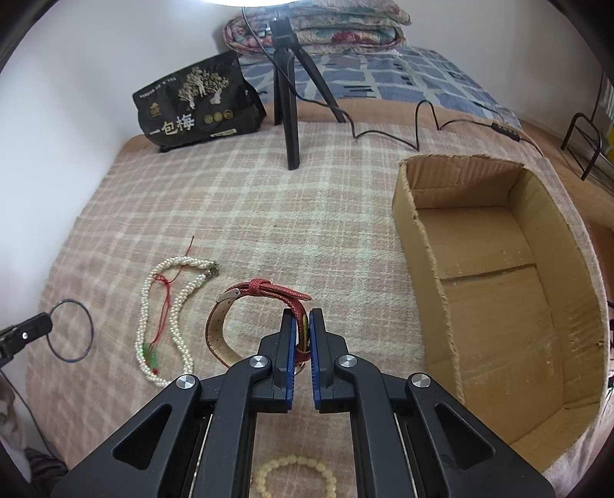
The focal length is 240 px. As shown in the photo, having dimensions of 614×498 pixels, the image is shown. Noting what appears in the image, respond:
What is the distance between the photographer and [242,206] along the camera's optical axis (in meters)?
0.258

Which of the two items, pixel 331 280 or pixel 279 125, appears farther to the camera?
pixel 279 125

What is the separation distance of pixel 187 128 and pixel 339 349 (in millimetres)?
421

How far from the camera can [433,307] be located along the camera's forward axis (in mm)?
125

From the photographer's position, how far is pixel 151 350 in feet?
0.601

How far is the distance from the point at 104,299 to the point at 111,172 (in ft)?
1.237

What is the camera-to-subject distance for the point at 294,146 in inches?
10.93

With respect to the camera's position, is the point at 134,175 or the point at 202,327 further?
the point at 134,175

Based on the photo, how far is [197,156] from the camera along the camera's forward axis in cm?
34.2

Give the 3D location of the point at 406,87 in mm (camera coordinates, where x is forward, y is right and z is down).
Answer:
(433, 256, -410)

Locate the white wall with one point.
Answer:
(56, 95)

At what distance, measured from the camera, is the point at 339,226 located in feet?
0.729

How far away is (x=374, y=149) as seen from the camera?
27.8cm

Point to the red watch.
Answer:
(253, 292)

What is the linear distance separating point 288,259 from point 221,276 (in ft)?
0.216

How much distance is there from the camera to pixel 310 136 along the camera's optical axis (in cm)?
31.4

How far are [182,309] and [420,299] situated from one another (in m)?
0.209

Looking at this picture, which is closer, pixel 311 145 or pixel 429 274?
pixel 429 274

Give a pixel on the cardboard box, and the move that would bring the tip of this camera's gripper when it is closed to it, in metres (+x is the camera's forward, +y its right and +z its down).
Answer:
[426,264], offset (0.002, 0.076, -0.030)

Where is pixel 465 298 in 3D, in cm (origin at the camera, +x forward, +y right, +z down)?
(16.0, 13.6, 3.7)
